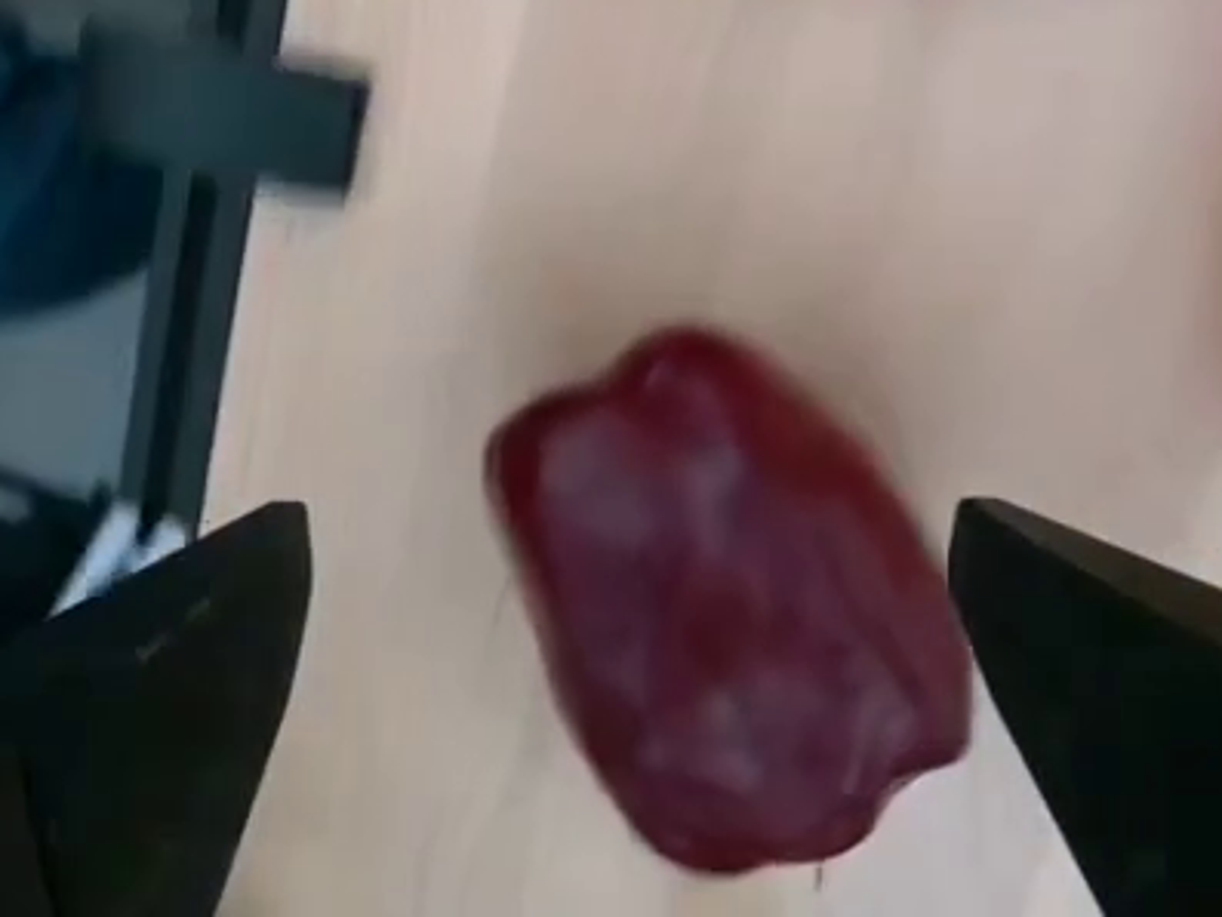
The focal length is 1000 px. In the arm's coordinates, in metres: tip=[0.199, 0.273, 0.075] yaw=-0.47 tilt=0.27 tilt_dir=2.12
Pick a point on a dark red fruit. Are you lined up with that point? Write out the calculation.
Dark red fruit: pixel (731, 592)
Spot straight below the gripper: (667, 435)
Error right in the picture ≈ 0.010 m
Error up in the picture ≈ -0.021 m
Picture right, in the arm's axes = (cos(yaw), sin(yaw)) = (cos(-0.47), sin(-0.47)) = (0.892, -0.453)
Picture up, in the arm's axes = (-sin(yaw), cos(yaw)) = (0.453, 0.892)
Move = error right * picture right + error up * picture up = 0.010 * (0.892, -0.453) + (-0.021) * (0.453, 0.892) = (-0.001, -0.023) m
New position = tip + move = (0.199, 0.273) + (-0.001, -0.023) = (0.198, 0.250) m
Length of the move = sqrt((-0.001)^2 + (-0.023)^2) = 0.023 m
Lined up (within 0.02 m)? 0.023 >= 0.02, so no
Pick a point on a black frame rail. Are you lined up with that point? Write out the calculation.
Black frame rail: pixel (210, 272)
Spot straight below the gripper: (667, 435)
Error right in the picture ≈ -0.097 m
Error up in the picture ≈ 0.017 m
Picture right, in the arm's axes = (cos(yaw), sin(yaw)) = (cos(-0.47), sin(-0.47)) = (0.892, -0.453)
Picture up, in the arm's axes = (-sin(yaw), cos(yaw)) = (0.453, 0.892)
Move = error right * picture right + error up * picture up = -0.097 * (0.892, -0.453) + 0.017 * (0.453, 0.892) = (-0.079, 0.059) m
New position = tip + move = (0.199, 0.273) + (-0.079, 0.059) = (0.120, 0.332) m
Length of the move = sqrt((-0.079)^2 + 0.059^2) = 0.099 m
Lined up (within 0.02 m)? 0.099 >= 0.02, so no
